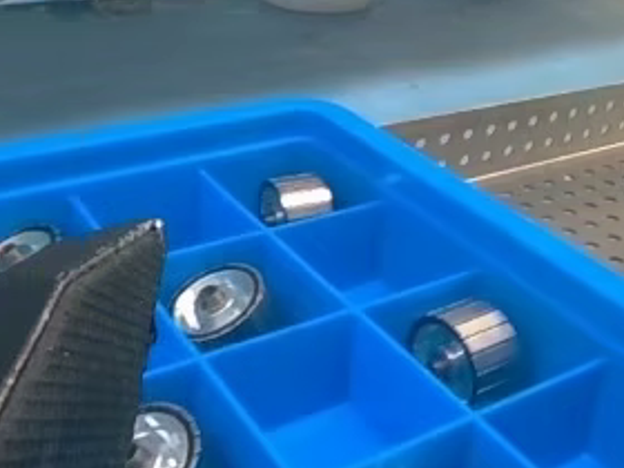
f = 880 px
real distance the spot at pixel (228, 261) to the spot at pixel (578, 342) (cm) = 12.2
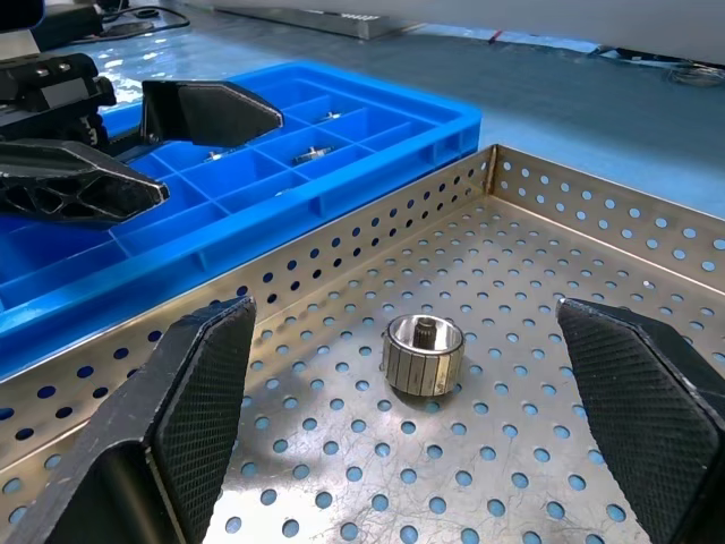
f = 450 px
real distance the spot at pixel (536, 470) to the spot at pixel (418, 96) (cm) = 27.6
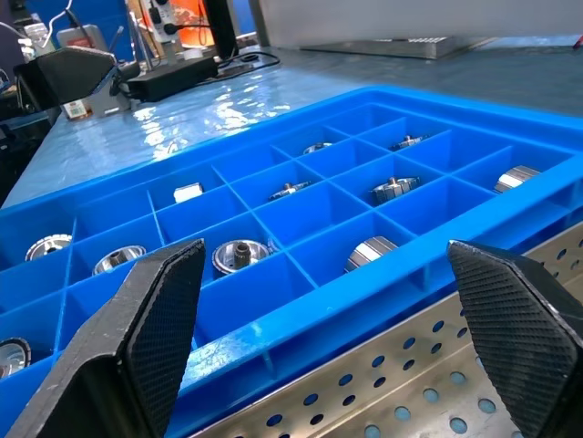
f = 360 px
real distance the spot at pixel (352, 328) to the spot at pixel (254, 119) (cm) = 46.1
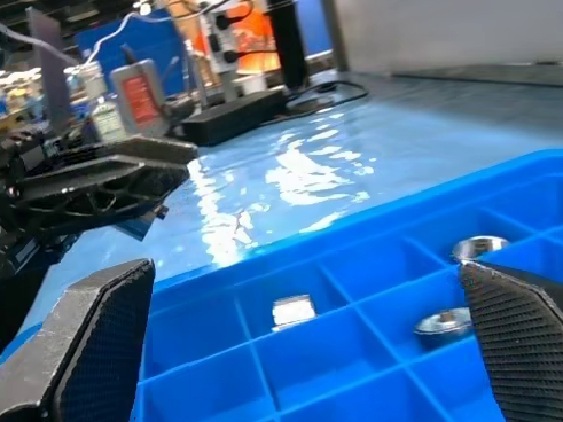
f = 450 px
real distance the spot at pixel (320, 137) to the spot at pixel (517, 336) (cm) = 65.8
